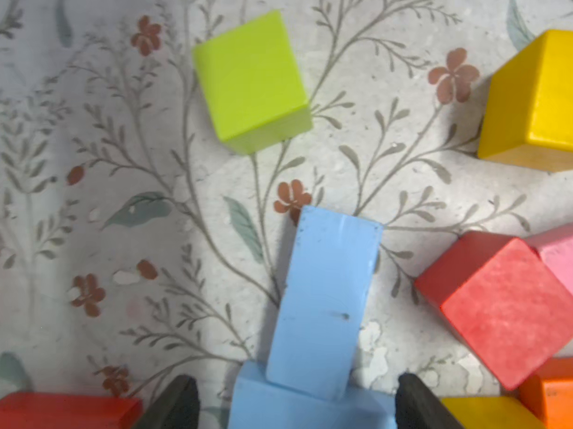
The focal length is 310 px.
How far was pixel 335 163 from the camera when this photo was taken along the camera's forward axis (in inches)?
4.70

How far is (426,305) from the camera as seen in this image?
0.378ft

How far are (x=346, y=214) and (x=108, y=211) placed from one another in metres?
0.093

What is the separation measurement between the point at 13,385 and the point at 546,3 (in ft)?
0.830

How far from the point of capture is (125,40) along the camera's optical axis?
0.126m

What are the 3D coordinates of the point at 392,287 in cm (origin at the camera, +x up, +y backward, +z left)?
(-2.6, -11.7, -4.0)

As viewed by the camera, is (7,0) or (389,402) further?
(7,0)

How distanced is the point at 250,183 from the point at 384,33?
2.88 inches

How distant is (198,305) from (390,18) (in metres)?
0.125

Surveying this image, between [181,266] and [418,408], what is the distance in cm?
9.2

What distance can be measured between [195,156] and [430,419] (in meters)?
0.108

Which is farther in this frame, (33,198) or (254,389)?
(33,198)

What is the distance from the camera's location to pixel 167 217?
0.411 ft

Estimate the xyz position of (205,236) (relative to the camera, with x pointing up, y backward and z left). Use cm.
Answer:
(-0.8, -12.4, 3.1)

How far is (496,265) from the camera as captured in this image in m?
0.089

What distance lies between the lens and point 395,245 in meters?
0.116

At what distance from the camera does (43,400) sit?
0.133 meters

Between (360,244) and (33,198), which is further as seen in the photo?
(33,198)

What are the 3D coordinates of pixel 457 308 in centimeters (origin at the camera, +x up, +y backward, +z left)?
(-2.6, -9.1, -5.1)

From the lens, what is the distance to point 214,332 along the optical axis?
0.123m

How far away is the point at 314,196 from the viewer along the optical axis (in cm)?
12.1
